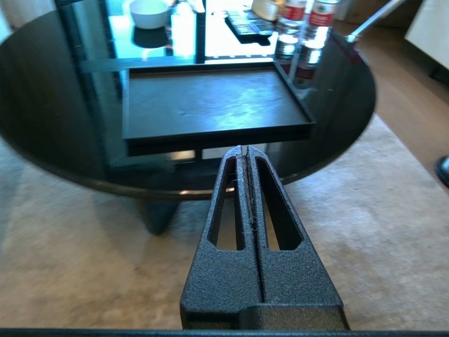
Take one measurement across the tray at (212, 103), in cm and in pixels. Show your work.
Physical span ≈ 36.0 cm
Edge pixels: (123, 112), (296, 96)
Span in pixels = sqrt((296 - 123)^2 + (112 - 96)^2) = 174 px
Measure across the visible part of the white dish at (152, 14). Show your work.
Physical span ≈ 9.8 cm
Edge pixels: (131, 14), (166, 14)
Span in pixels = 166 - 131 = 35 px
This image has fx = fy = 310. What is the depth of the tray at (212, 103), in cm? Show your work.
Distance = focal length * physical span / span in pixels = 310 * 36.0 / 174 = 64.1 cm
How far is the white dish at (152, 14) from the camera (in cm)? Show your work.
Distance = focal length * physical span / span in pixels = 310 * 9.8 / 35 = 86.8 cm
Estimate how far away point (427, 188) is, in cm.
110.0
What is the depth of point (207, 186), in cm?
48.4
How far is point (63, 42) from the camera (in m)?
0.790
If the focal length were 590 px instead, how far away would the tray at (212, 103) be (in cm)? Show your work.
Distance = focal length * physical span / span in pixels = 590 * 36.0 / 174 = 122.1 cm
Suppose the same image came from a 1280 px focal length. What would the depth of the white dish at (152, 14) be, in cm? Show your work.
Distance = focal length * physical span / span in pixels = 1280 * 9.8 / 35 = 358.4 cm
